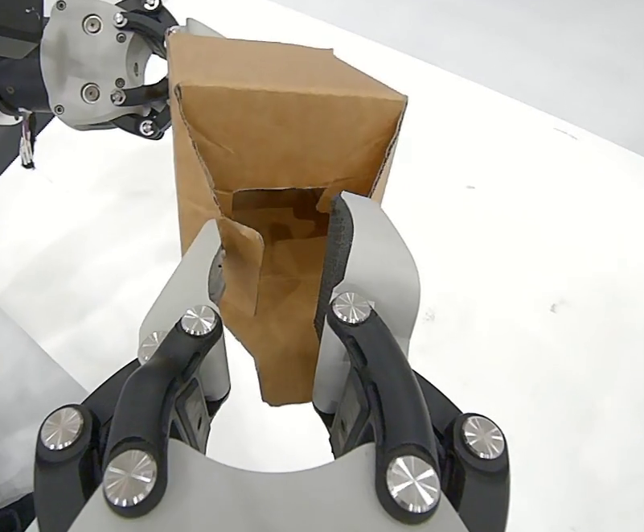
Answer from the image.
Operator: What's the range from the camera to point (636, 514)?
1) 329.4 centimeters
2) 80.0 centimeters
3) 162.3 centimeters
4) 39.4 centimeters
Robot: 4) 39.4 centimeters
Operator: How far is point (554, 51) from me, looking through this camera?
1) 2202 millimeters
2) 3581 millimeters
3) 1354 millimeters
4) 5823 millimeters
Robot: 3) 1354 millimeters
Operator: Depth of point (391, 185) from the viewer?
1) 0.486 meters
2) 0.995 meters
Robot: 1) 0.486 meters
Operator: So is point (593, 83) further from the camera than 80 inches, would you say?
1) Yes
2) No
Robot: 2) No
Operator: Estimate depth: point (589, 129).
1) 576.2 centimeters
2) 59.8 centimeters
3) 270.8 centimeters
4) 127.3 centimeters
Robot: 4) 127.3 centimeters
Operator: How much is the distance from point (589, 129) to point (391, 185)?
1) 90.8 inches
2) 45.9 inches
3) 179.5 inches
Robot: 2) 45.9 inches
